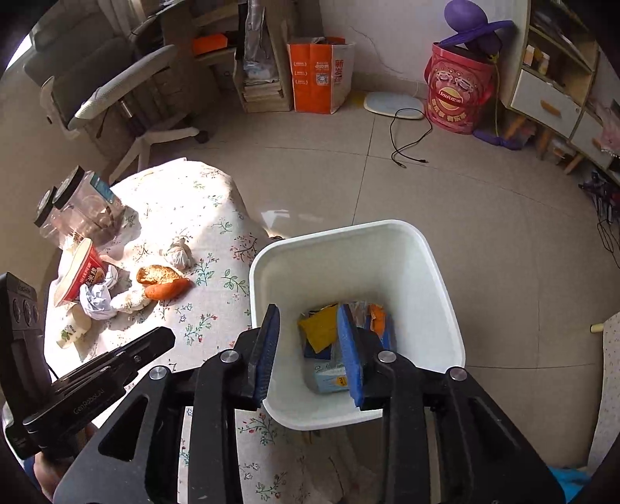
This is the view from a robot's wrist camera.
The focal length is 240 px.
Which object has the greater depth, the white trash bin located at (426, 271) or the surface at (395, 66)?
surface at (395, 66)

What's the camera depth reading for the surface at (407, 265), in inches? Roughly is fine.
13

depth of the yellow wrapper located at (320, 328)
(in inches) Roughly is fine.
18

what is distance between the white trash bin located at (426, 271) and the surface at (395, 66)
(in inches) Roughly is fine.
42

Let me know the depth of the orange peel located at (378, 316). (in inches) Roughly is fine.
17

